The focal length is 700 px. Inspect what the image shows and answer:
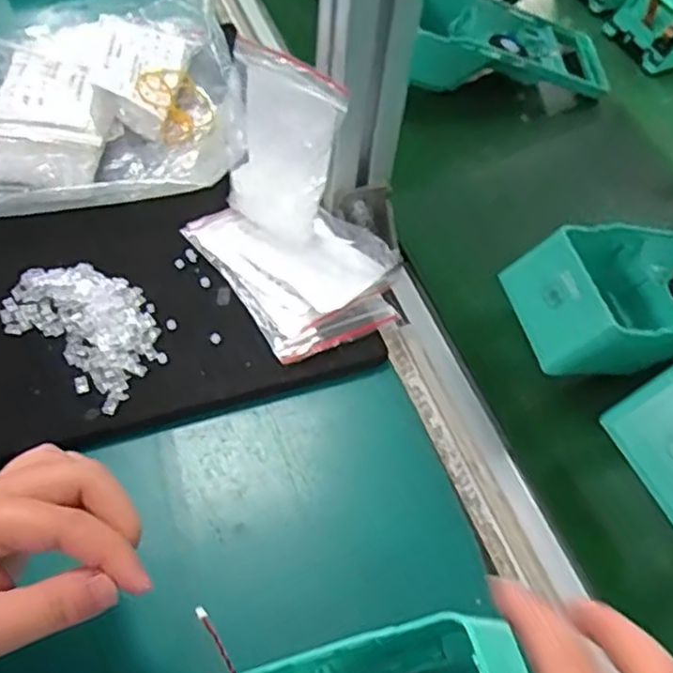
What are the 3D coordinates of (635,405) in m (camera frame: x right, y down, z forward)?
(0.155, 0.036, 0.375)

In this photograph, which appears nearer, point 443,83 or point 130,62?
point 130,62

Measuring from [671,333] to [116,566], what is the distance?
30.9 cm

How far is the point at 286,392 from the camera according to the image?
15.33 inches

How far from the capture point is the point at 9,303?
1.331 ft

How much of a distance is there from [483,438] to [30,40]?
42.3 centimetres

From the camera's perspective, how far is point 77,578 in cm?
23.0

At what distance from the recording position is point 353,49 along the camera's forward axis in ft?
1.211

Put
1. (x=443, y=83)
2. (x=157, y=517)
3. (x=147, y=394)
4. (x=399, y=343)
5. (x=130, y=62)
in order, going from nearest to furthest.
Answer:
1. (x=157, y=517)
2. (x=147, y=394)
3. (x=399, y=343)
4. (x=130, y=62)
5. (x=443, y=83)

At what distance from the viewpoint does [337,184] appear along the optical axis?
0.434 meters

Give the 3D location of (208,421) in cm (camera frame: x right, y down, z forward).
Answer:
(-7.0, 4.7, 37.5)

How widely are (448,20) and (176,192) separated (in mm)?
296

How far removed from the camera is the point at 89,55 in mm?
482

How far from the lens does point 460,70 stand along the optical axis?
22.26 inches

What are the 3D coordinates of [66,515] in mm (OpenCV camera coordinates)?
(-94, 62, 232)

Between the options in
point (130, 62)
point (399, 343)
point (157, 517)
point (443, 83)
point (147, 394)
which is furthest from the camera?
point (443, 83)

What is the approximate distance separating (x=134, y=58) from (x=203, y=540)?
354 mm

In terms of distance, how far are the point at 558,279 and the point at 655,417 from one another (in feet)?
0.303

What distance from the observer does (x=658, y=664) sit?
212 mm

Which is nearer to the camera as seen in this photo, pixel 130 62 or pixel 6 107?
pixel 6 107

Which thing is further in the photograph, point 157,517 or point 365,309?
point 365,309

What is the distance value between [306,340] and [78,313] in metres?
0.137

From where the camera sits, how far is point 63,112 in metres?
0.450
